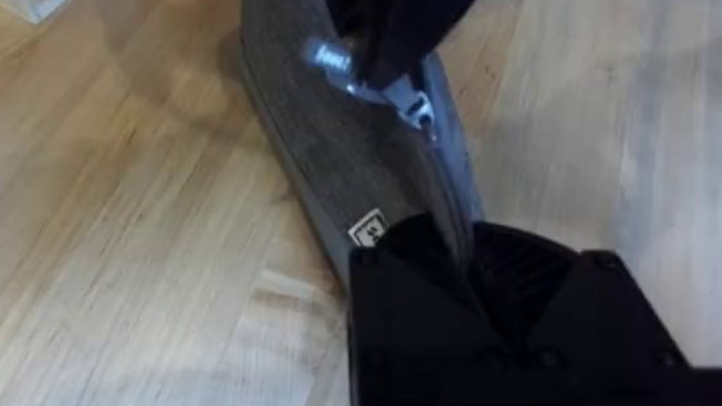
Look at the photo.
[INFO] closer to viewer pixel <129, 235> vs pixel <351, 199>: Pixel <351, 199>.
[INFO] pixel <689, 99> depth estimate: 36.0 centimeters.
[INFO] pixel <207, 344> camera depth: 23.1 centimeters.
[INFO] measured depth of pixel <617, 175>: 32.0 centimeters.
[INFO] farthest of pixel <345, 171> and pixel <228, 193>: Pixel <228, 193>.
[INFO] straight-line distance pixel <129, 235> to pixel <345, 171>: 12.3 centimeters.
